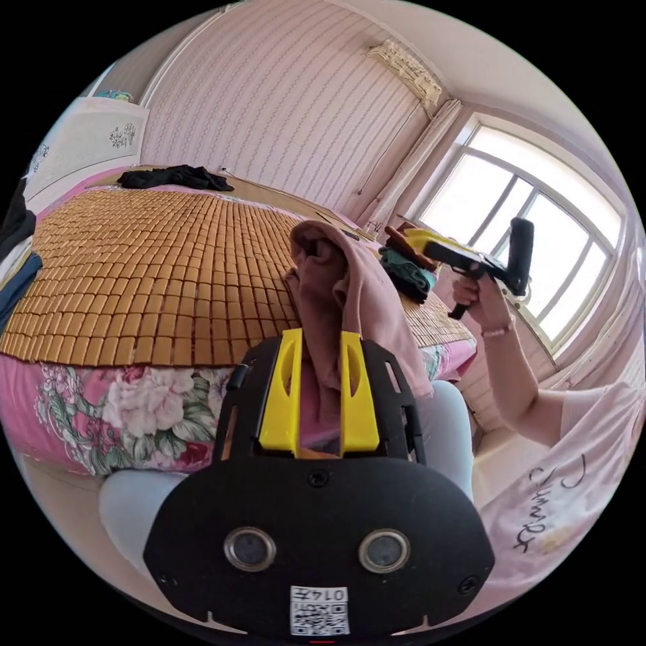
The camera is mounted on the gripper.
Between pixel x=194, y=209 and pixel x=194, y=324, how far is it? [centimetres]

53.0

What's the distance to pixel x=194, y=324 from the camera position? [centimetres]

22.9

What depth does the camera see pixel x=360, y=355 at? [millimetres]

99

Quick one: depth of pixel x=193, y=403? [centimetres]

16.8

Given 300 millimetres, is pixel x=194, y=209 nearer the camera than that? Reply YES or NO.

NO

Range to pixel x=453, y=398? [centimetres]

40.1

